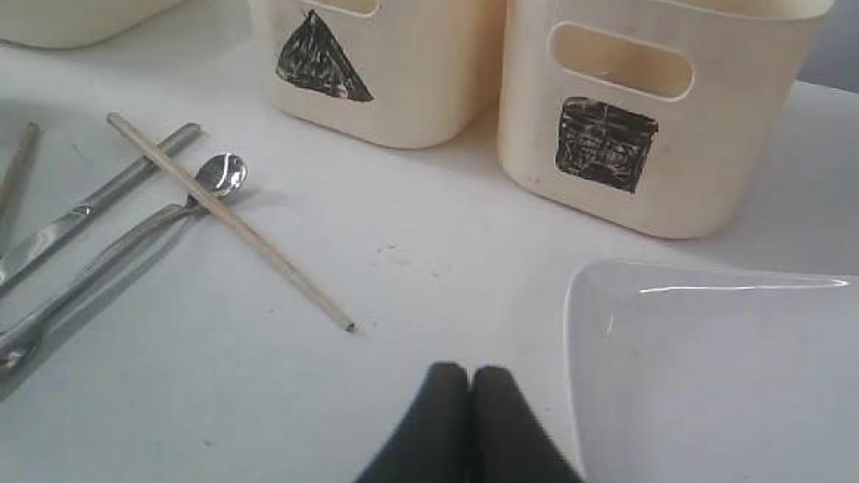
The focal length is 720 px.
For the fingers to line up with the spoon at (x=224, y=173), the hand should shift 14.3cm to the left.
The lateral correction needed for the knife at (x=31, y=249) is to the left.
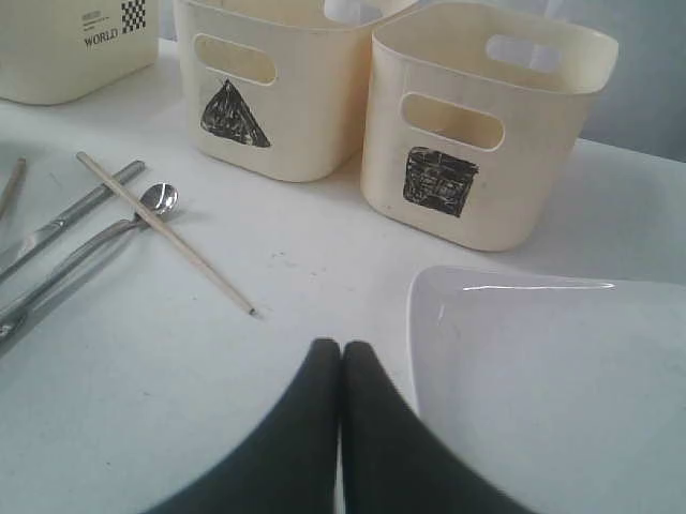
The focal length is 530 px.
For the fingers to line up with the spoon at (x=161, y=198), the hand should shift 14.4cm to the left.
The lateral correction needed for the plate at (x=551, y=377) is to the right.
